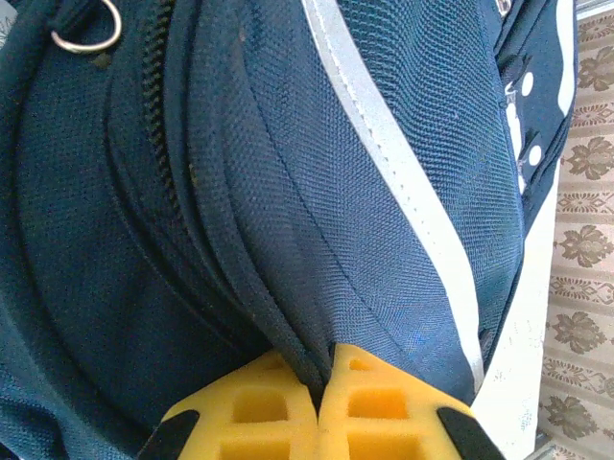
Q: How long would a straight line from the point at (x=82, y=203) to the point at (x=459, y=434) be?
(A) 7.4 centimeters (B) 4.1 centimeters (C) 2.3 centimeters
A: (A) 7.4 centimeters
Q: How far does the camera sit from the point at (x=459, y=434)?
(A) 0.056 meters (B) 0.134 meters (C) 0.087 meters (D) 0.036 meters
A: (A) 0.056 meters
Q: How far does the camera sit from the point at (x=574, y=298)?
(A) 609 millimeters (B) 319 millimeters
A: (A) 609 millimeters
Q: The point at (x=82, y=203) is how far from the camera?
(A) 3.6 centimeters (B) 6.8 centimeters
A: (B) 6.8 centimeters
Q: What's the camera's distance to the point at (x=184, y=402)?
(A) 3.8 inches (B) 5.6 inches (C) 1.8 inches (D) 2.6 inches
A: (D) 2.6 inches
